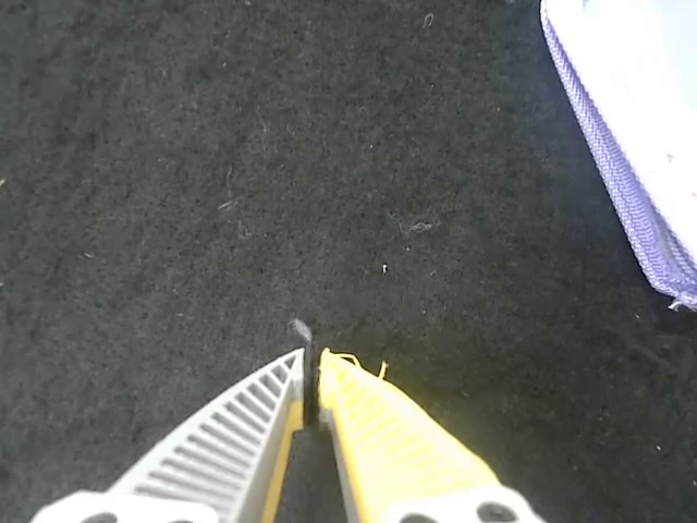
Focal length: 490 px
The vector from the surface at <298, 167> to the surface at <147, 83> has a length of 59 millimeters.
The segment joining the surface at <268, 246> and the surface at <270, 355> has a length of 36 millimeters.
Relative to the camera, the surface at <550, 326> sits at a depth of 170 millimeters.
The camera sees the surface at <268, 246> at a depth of 166 millimeters.
